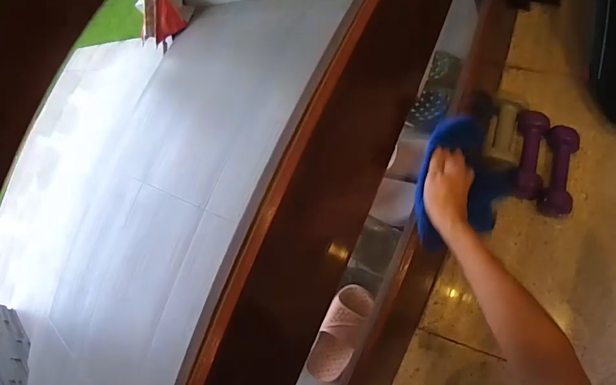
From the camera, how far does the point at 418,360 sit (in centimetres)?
65.8

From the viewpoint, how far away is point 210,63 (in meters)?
1.480

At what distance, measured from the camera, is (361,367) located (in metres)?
0.533

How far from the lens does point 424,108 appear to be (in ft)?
2.998

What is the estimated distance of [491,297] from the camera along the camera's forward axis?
0.382 m

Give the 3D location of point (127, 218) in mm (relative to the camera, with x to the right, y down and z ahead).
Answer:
(-714, 98, 1445)

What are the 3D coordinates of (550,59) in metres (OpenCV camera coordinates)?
(0.535, -0.305, 0.729)

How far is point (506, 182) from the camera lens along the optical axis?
25.79 inches

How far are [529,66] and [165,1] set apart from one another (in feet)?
5.318

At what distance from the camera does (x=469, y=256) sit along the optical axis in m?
0.418

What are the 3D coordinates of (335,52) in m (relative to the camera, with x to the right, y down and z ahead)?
(0.021, -0.116, 0.313)

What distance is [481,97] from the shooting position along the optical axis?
0.670m

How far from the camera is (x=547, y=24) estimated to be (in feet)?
2.496
